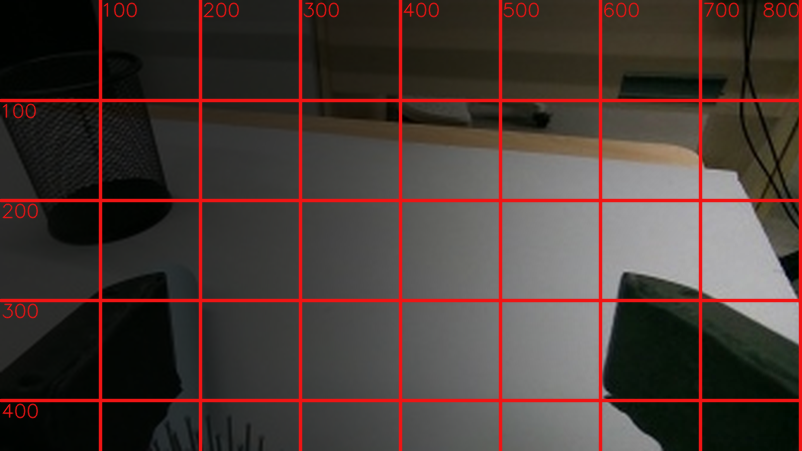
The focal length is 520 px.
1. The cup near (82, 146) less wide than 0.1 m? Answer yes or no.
Yes
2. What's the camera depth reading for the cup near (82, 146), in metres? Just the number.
0.297
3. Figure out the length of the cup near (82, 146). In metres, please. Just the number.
0.126
